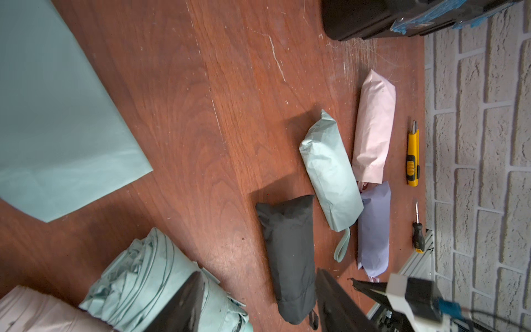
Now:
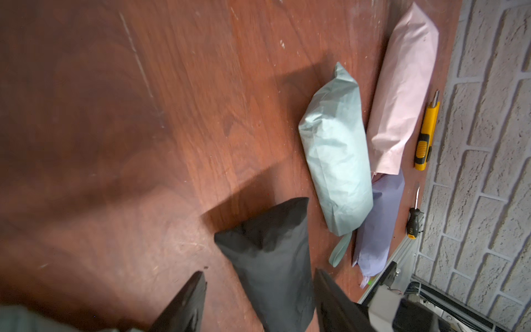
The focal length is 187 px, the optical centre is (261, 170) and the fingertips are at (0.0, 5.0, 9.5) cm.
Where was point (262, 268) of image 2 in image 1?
[284, 231]
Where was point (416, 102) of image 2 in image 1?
[385, 130]
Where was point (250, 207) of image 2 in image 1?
[270, 200]
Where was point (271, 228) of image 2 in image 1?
[289, 206]
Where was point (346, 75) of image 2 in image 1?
[328, 117]
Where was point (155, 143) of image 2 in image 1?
[221, 157]
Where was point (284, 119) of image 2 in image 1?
[290, 145]
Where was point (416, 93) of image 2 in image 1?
[384, 124]
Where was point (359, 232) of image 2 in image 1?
[359, 235]
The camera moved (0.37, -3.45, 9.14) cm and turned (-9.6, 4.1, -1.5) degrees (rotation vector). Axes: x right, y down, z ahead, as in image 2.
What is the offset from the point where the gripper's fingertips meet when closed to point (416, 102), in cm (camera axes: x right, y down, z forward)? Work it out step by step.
In image 1: (385, 130)
Lens distortion: small
Corrected for the turn = (385, 130) rotated by (9.6, -4.1, 1.5) degrees = (373, 102)
Shift in x = 373 - 416 = -43 px
Pixels from centre = 373 - 261 = 112 px
Depth = (focal length * move right - pixels from centre * move ahead) / shift = (187 * 0.37 - 112 * 9.14) / (-43) = (69.19 - 1023.68) / (-43) = -954.49 / (-43) = 22.2 cm
Right of the camera ≈ 18.5 cm
Down from the camera ≈ -7.6 cm
Offset = (right, down, depth) - fingertips = (18.5, -7.6, 22.2) - (0.0, 5.0, 9.5) = (18.5, -12.6, 12.7) cm
Between the fingers? no
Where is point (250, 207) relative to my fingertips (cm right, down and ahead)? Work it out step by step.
In image 1: (270, 200)
Lens distortion: small
Corrected for the turn = (270, 200) rotated by (9.6, -4.1, 1.5) degrees = (256, 168)
Shift in y = 168 - 207 = -39 px
Pixels from centre = 168 - 170 = -2 px
Depth = (focal length * move down - pixels from centre * move ahead) / shift = (187 * (-3.45) - (-2) * 9.14) / (-39) = (-645.15 - (-18.28)) / (-39) = -626.87 / (-39) = 16.1 cm
Right of the camera ≈ -1.0 cm
Down from the camera ≈ 3.0 cm
Offset = (right, down, depth) - fingertips = (-1.0, 3.0, 16.1) - (0.0, 5.0, 9.5) = (-1.0, -2.0, 6.6) cm
Between the fingers? no
